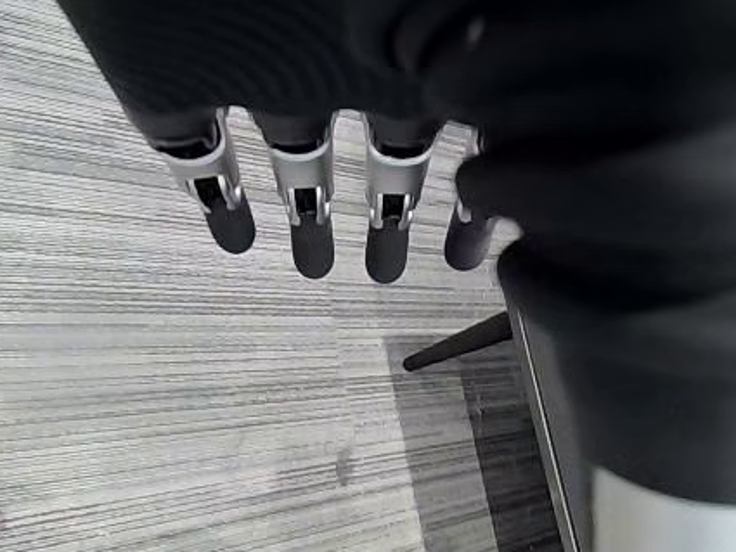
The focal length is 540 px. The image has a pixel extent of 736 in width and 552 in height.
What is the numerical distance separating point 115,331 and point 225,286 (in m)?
0.14

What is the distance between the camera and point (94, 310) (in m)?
0.56

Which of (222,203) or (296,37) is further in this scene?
(222,203)

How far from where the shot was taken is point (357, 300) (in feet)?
2.44

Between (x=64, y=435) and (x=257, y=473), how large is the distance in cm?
19.8

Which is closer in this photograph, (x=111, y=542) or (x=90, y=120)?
(x=111, y=542)

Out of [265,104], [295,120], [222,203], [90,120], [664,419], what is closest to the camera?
[664,419]

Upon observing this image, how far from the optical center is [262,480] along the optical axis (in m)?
0.58

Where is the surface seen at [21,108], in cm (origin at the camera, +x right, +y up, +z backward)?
(-36.7, 17.5, -59.9)

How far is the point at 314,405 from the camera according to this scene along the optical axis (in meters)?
0.65

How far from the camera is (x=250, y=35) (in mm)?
73

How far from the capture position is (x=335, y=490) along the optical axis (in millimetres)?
628

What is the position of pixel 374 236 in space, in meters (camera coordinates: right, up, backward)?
(0.002, 0.013, -0.183)

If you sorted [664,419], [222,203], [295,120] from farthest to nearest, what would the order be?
[222,203] > [295,120] > [664,419]

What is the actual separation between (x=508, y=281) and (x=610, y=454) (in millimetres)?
25

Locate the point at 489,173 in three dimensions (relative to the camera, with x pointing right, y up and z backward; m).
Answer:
(0.014, 0.012, -0.065)

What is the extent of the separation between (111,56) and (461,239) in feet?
0.36

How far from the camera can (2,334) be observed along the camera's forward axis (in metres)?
0.51

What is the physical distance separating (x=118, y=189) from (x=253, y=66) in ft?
1.99

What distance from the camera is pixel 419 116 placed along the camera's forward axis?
0.290ft

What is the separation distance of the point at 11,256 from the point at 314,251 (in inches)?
19.14

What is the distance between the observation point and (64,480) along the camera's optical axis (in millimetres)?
491

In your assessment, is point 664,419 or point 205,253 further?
point 205,253
